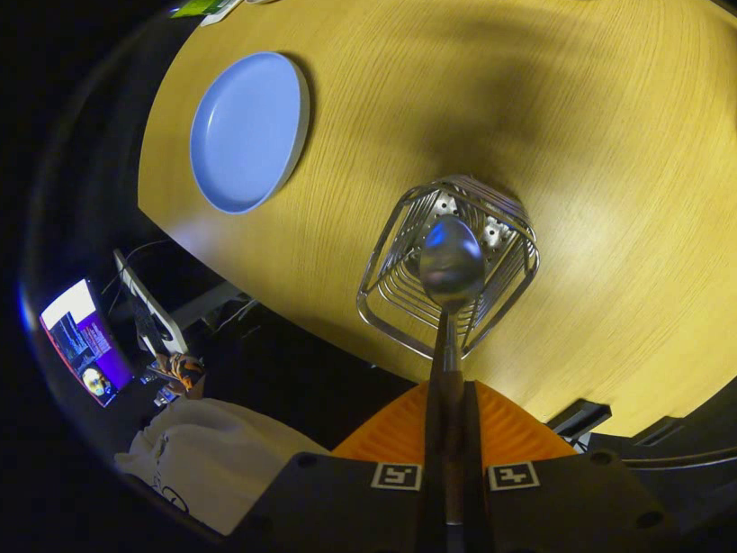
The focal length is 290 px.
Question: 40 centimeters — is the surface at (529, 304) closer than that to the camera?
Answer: Yes.

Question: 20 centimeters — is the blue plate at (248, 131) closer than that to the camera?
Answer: No.

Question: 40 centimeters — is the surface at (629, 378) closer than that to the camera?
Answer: Yes.

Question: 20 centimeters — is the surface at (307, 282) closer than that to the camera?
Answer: No.

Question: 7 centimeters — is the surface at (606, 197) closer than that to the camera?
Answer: No.

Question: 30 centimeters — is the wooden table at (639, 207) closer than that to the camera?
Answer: Yes.

